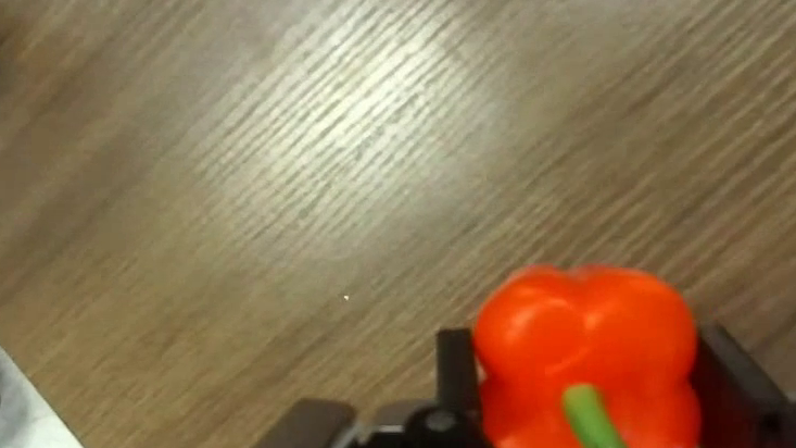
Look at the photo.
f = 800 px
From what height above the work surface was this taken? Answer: about 22.3 cm
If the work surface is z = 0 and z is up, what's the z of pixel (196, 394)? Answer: about 0.0 cm
